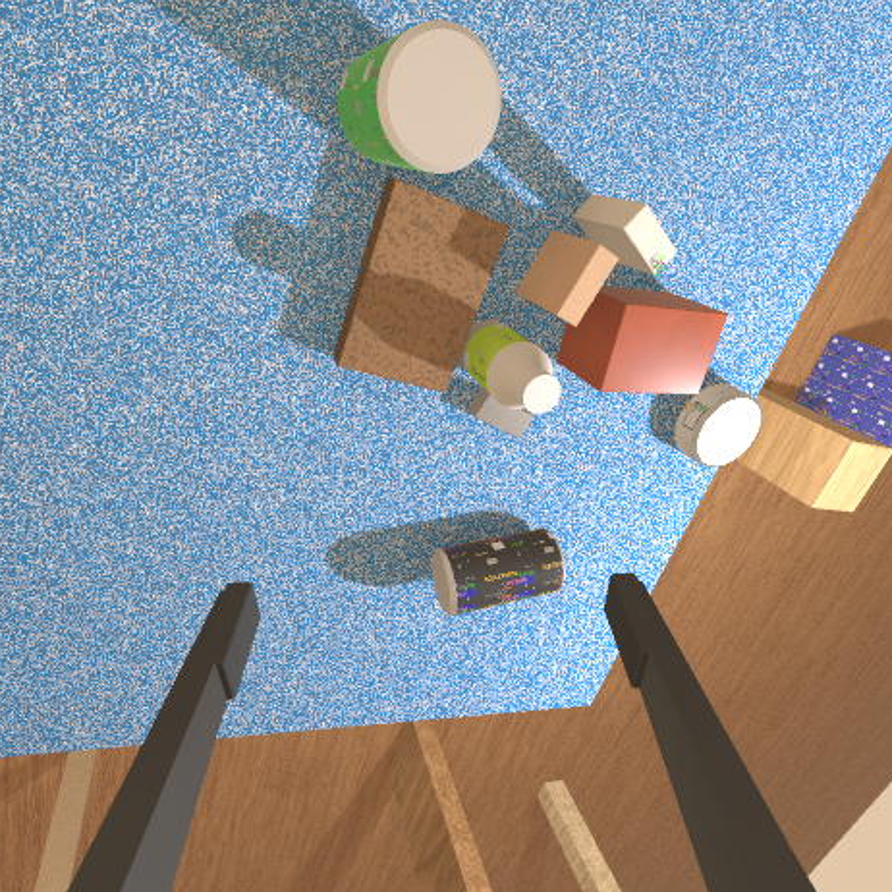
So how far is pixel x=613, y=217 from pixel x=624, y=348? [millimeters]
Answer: 98 millimeters
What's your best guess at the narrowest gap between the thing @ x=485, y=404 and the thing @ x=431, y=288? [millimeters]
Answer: 41 millimeters
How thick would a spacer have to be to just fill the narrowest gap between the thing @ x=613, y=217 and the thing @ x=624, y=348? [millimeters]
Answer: 22 millimeters
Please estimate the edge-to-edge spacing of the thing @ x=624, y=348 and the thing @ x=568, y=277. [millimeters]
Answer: 26 millimeters
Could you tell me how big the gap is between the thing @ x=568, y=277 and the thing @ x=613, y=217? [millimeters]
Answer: 14 millimeters
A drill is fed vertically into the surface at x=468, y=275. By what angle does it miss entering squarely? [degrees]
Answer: 0 degrees
